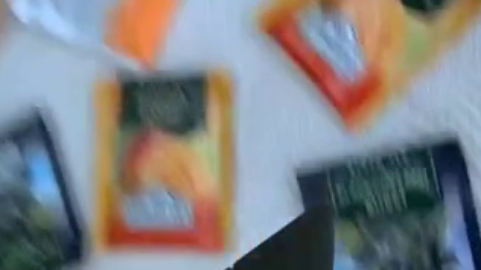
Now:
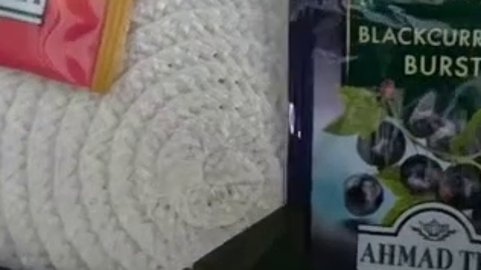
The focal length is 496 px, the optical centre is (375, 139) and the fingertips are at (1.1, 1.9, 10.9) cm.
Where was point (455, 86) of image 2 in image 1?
[398, 210]
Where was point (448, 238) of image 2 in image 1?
out of view
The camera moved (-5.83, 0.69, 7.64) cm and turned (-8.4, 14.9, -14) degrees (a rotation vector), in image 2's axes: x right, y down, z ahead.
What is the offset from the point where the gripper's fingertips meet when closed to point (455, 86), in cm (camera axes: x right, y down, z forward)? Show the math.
In image 1: (398, 210)
Lens distortion: small
Corrected for the turn = (398, 210) rotated by (8.4, -14.9, 14) degrees = (259, 126)
Disparity in x = 259 - 455 = -196 px
Pixels from centre = 259 - 375 = -116 px
Depth = (focal length * move right - pixels from centre * move ahead) / disparity = (496 * (-5.83) - (-116) * 7.64) / (-196) = (-2891.68 - (-886.24)) / (-196) = -2005.44 / (-196) = 10.2 cm
Right of the camera = (x - centre x) * depth / focal length = (455 - 375) * 10.2 / 496 = 1.6 cm
Down from the camera = (y - centre y) * depth / focal length = (86 - 139) * 10.2 / 496 = -1.1 cm
From the fingertips = (right, down, depth) - fingertips = (1.6, -1.1, 10.2) - (1.1, 1.9, 10.9) = (0.5, -3.0, -0.7) cm
If I closed now, would that point be between the fingertips? no
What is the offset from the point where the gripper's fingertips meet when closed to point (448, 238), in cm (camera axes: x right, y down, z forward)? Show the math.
In image 1: out of view, so can't triangulate
Depth by eye ~ 10.6 cm
Right of the camera = (x - centre x) * depth / focal length = (448 - 375) * 10.6 / 496 = 1.6 cm
Down from the camera = (y - centre y) * depth / focal length = (238 - 139) * 10.6 / 496 = 2.1 cm
From the fingertips = (right, down, depth) - fingertips = (1.6, 2.1, 10.6) - (1.1, 1.9, 10.9) = (0.5, 0.2, -0.3) cm
If I closed now, would that point be between the fingertips? yes
